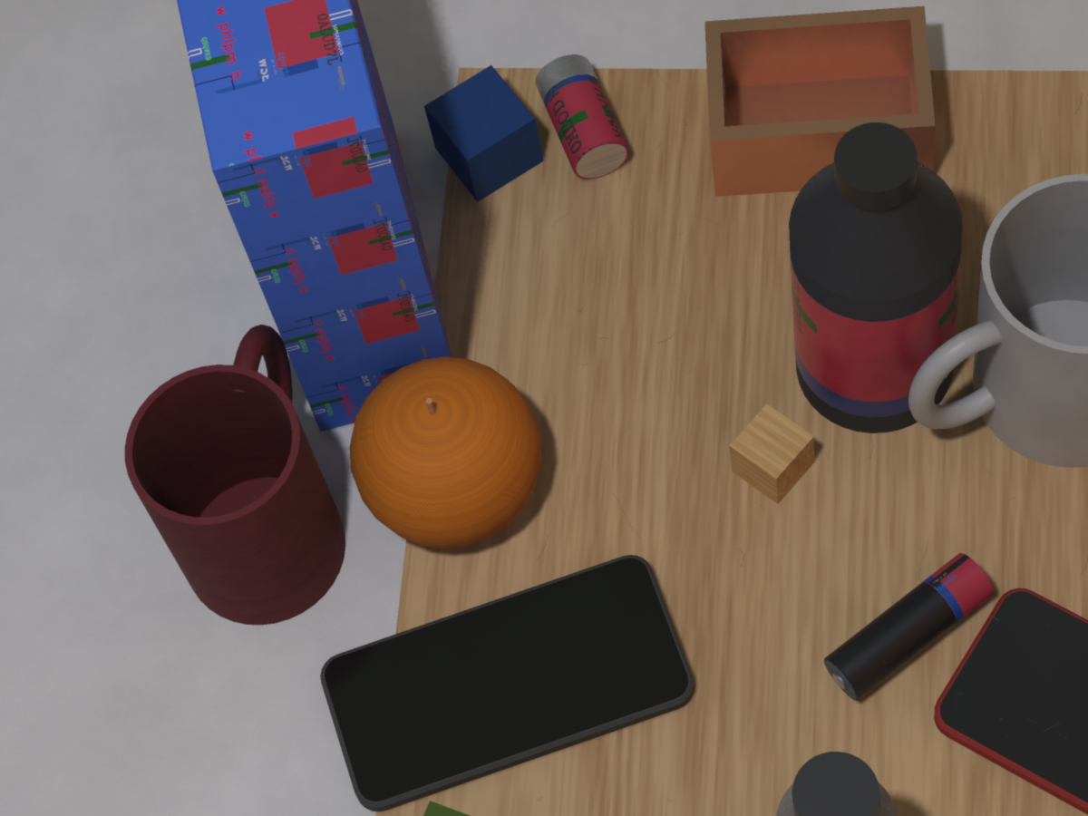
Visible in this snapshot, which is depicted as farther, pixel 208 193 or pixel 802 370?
pixel 208 193

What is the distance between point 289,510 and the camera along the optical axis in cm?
101.4

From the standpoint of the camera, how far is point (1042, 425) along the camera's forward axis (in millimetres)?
1047

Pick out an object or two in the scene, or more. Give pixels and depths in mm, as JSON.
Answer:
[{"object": "battery", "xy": [908, 626], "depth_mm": 1028}, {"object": "box", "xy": [315, 190], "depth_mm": 959}]

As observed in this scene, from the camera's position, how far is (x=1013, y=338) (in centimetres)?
100.3

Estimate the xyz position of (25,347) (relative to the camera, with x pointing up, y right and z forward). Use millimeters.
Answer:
(26, -226, 1154)

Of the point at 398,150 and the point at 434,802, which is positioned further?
the point at 398,150

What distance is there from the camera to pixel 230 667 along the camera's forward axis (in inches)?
42.30

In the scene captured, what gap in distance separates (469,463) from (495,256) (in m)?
0.15

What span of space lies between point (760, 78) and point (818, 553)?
0.23 m

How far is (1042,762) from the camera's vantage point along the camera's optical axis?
1.01 metres

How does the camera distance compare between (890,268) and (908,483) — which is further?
(908,483)

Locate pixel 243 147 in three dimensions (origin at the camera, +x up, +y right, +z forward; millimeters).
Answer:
(92, -106, 935)

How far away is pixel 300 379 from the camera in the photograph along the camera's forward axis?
1.07 m

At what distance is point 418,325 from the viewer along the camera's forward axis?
1.06m

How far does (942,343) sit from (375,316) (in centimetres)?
22.4

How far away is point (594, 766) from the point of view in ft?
3.40

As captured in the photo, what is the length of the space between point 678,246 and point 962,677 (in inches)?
9.15
